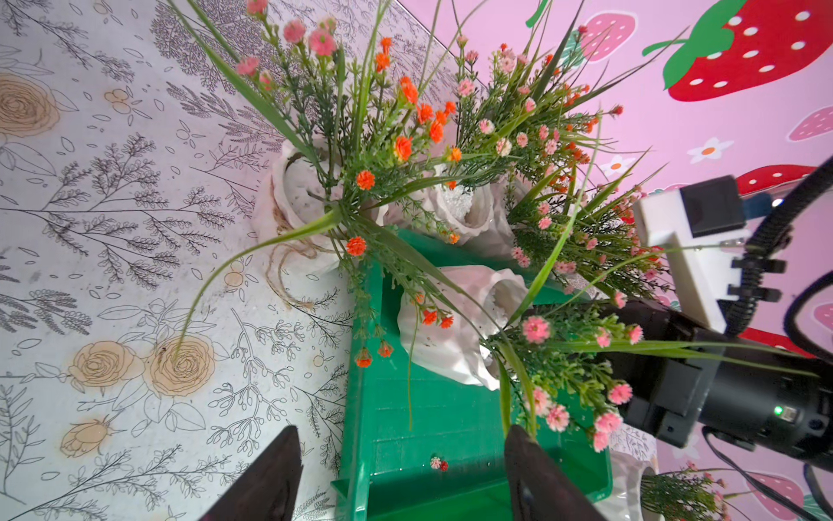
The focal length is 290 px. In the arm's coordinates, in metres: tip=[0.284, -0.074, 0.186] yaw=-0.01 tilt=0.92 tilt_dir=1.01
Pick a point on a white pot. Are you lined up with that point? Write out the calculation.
White pot: at (449, 353)
Spot straight below the gripper: (284, 388)
Error right in the picture ≈ 0.097 m
Error up in the picture ≈ 0.024 m
Picture right, in the arm's axes = (cos(yaw), sin(yaw)) = (cos(-0.01), sin(-0.01)) = (1.000, -0.010)
Picture up, in the arm's axes = (-sin(yaw), cos(yaw)) = (0.010, 1.000)
Move = error right × picture right + error up × picture up = 0.097 × (1.000, -0.010) + 0.024 × (0.010, 1.000) = (0.097, 0.023) m
New position = tip + move = (0.284, -0.074) + (0.097, 0.023) = (0.381, -0.051) m
Distance to move = √(0.097² + 0.023²) = 0.100 m
Lined up (within 0.02 m)? 0.100 ≥ 0.02, so no
